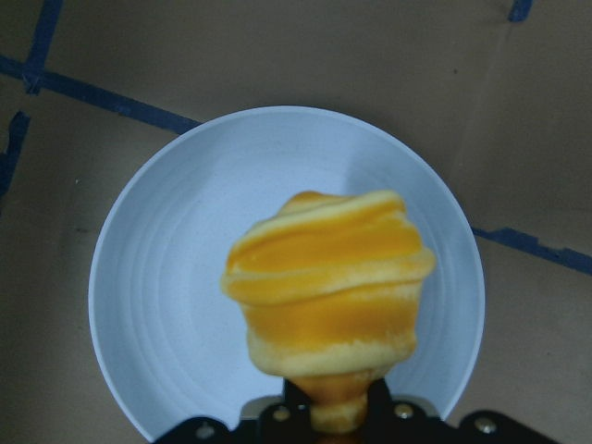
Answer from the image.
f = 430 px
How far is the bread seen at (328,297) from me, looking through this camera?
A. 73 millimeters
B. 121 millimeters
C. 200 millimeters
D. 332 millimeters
B
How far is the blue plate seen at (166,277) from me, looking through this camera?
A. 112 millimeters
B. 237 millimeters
B
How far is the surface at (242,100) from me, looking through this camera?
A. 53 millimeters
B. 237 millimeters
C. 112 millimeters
B
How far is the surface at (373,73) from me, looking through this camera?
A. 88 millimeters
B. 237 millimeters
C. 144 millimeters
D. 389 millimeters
B
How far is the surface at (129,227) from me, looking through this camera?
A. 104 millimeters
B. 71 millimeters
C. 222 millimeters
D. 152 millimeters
C
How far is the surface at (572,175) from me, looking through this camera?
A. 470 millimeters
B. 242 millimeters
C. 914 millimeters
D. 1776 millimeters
B
